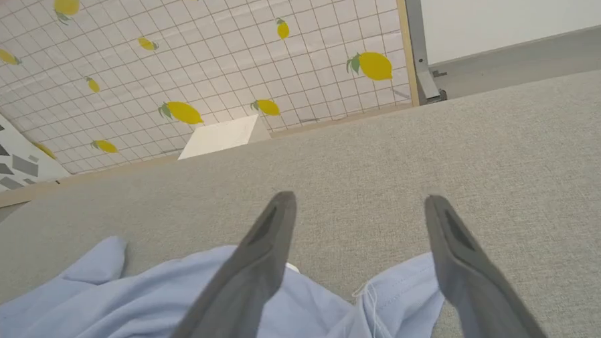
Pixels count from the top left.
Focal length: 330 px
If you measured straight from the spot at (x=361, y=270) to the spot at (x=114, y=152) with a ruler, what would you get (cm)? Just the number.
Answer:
108.9
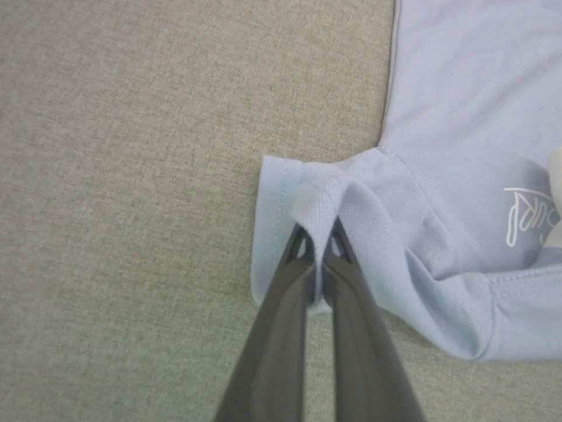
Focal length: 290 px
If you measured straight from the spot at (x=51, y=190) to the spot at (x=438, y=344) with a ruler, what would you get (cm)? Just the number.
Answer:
19.2
